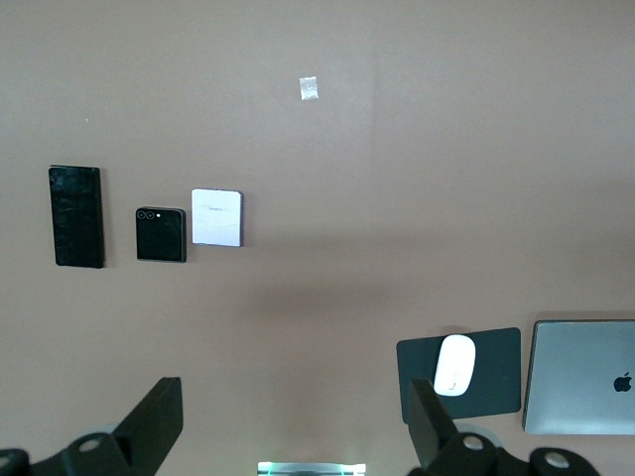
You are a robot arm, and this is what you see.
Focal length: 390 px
Ranking the surface at (71, 68) and the surface at (509, 413) by depth, the farther comes out as the surface at (509, 413).
In this image, the depth of the surface at (320, 173) is roughly 577 mm.
From where the picture was taken, the surface at (584, 307) is about 626 mm away.
Seen from the camera, the surface at (589, 388) lies at a depth of 654 mm.
